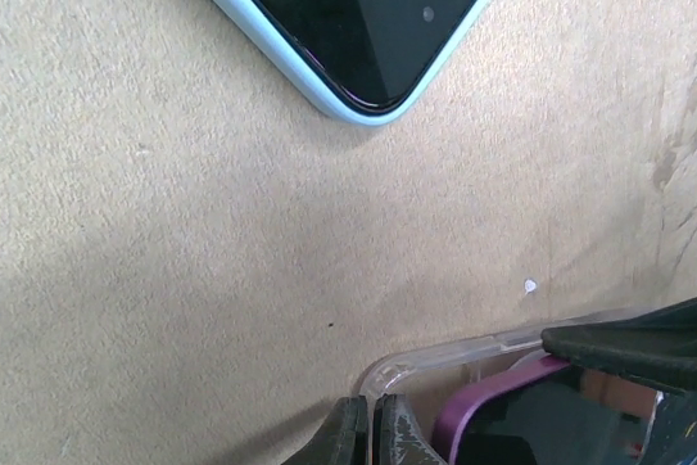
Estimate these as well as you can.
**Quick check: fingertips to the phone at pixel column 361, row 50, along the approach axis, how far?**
around 35 millimeters

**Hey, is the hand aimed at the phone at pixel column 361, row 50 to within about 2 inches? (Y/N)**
N

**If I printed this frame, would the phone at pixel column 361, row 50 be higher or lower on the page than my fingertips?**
higher

